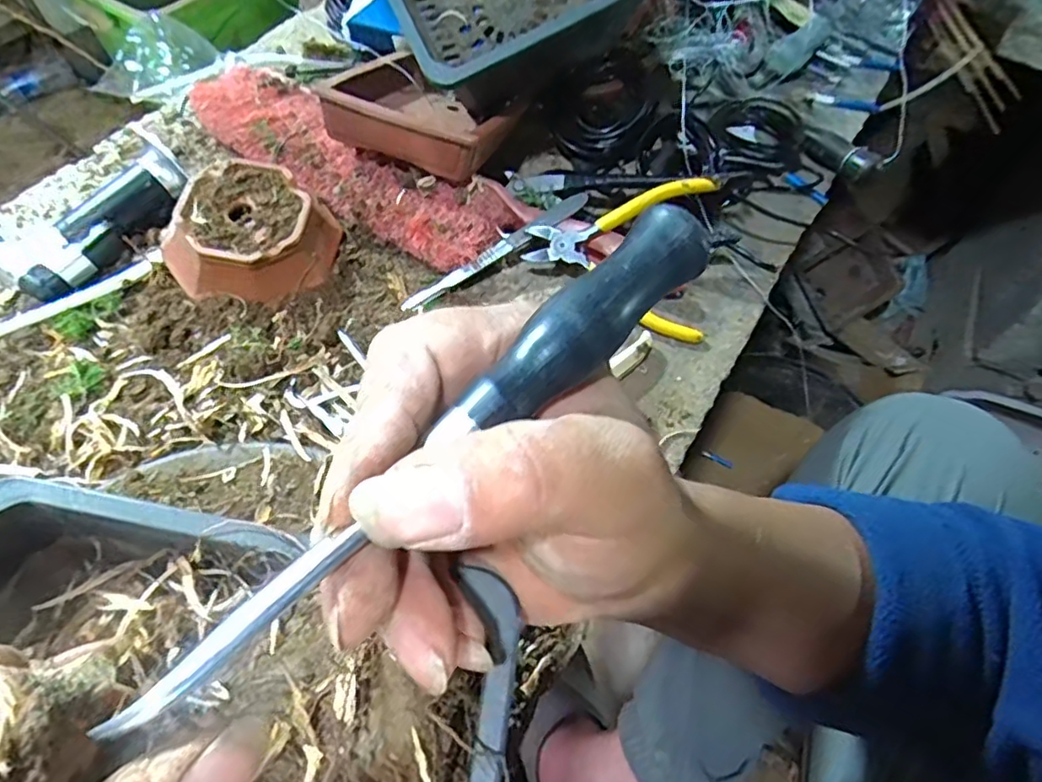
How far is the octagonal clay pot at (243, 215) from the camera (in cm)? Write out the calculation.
Edges: (161, 236), (343, 236)
True size across the view ≈ 11.5 cm
Apparent size = 343 - 161 = 182 px
Focal length ≈ 630 px
Depth = focal length * true size / apparent size = 630 * 11.5 / 182 = 39.8 cm
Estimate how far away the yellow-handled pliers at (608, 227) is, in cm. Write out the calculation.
Edges: (538, 227), (702, 340)
True size across the view ≈ 13.0 cm
Apparent size = sqrt((702 - 538)^2 + (340 - 227)^2) = 199 px
Depth = focal length * true size / apparent size = 630 * 13.0 / 199 = 41.2 cm
